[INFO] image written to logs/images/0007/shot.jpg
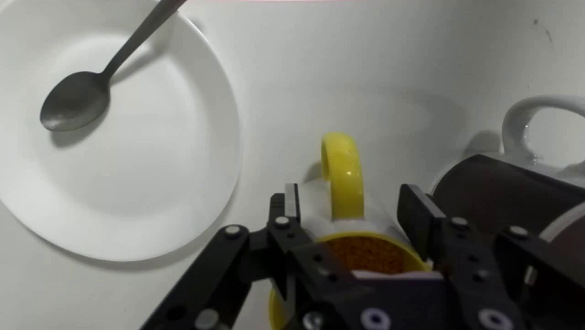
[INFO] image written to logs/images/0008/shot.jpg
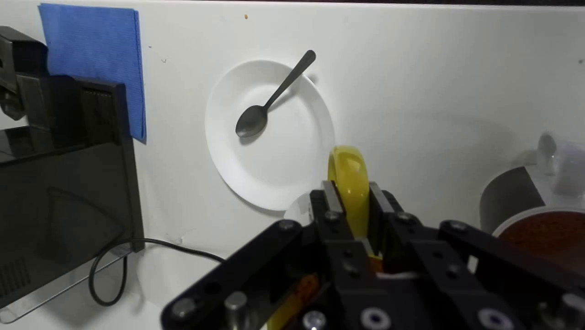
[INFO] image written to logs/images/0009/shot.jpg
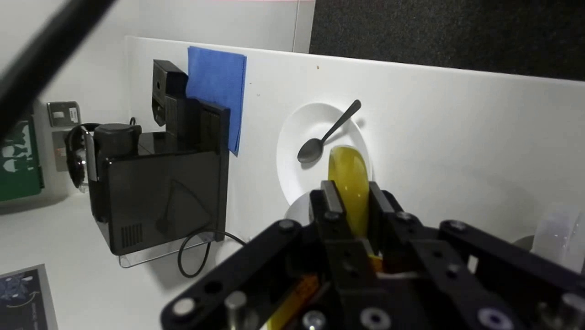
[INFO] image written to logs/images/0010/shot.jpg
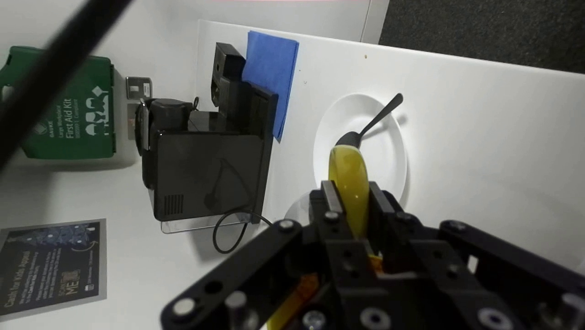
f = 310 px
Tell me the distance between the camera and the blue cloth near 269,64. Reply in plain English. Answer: Looks like 67.5 cm.
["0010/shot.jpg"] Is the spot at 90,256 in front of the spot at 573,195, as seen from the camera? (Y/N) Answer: N
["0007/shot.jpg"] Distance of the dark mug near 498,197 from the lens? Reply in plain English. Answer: Depth: 17.0 cm.
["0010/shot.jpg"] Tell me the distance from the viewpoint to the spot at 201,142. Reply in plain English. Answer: Roughly 60.7 cm.
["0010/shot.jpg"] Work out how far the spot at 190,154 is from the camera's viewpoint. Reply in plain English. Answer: About 60.5 cm from the camera.
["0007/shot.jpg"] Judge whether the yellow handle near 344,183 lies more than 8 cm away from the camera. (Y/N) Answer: Y
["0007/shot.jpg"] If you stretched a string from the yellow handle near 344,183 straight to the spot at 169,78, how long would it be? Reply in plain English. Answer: 14.1 cm or so.
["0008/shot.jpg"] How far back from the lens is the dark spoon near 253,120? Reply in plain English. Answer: Roughly 38.3 cm.
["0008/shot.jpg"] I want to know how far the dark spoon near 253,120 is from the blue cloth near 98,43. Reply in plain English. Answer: Around 31.4 cm, point to point.
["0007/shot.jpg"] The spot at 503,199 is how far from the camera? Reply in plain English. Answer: The camera is 16.6 cm from the spot at 503,199.
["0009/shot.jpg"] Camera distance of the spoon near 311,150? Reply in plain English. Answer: The spoon near 311,150 sits about 46.0 cm away.
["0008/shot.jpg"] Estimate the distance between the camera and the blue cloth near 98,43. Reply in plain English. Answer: Estimated at 49.7 cm.
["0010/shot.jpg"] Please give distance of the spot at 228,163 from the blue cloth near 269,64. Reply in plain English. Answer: It comes to 22.9 cm.
